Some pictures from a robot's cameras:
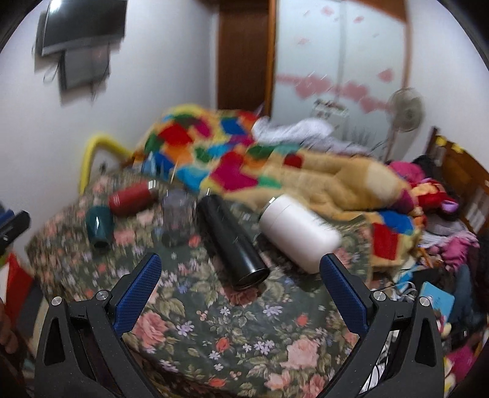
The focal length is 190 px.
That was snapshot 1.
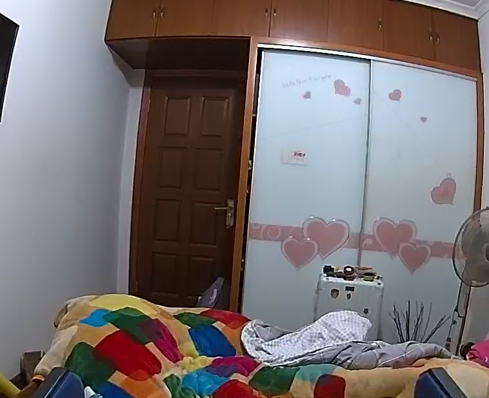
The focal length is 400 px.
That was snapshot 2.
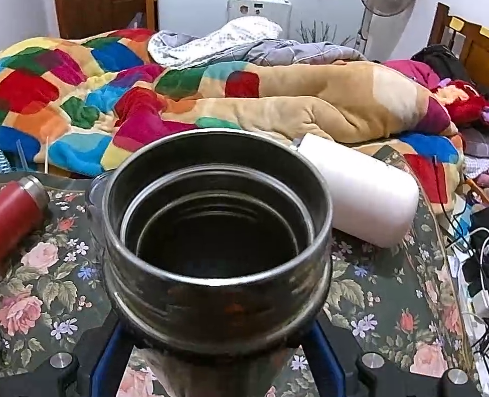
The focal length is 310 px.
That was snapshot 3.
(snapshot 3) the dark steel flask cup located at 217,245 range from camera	4.9 inches.
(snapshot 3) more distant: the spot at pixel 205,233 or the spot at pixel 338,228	The spot at pixel 338,228.
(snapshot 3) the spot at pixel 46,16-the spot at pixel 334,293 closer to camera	The spot at pixel 334,293.
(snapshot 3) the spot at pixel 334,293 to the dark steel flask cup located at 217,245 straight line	7.3 inches.
